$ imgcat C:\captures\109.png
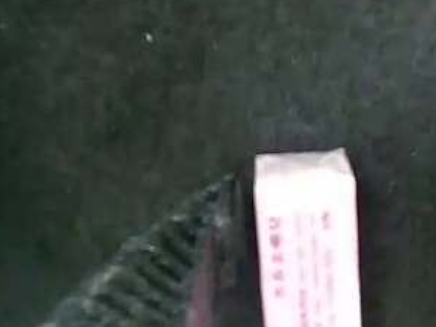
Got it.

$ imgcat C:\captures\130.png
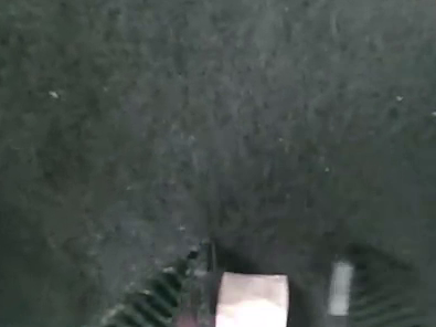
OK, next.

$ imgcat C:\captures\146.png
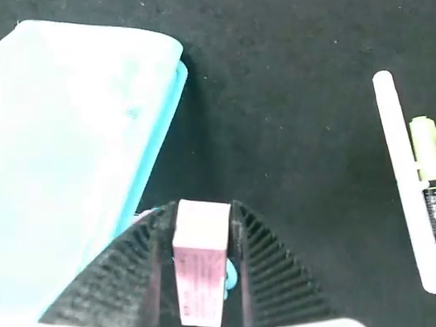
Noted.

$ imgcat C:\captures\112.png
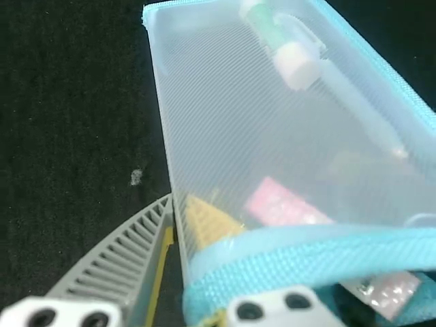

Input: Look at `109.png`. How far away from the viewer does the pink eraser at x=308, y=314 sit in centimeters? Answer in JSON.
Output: {"answer_cm": 11.6}
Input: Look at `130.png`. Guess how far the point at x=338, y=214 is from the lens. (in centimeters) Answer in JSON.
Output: {"answer_cm": 11.4}
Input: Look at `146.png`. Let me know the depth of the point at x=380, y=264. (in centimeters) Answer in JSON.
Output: {"answer_cm": 23.9}
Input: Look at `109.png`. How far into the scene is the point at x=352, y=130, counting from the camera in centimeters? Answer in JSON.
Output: {"answer_cm": 11.7}
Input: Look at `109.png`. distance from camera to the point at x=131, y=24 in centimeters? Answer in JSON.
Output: {"answer_cm": 11.7}
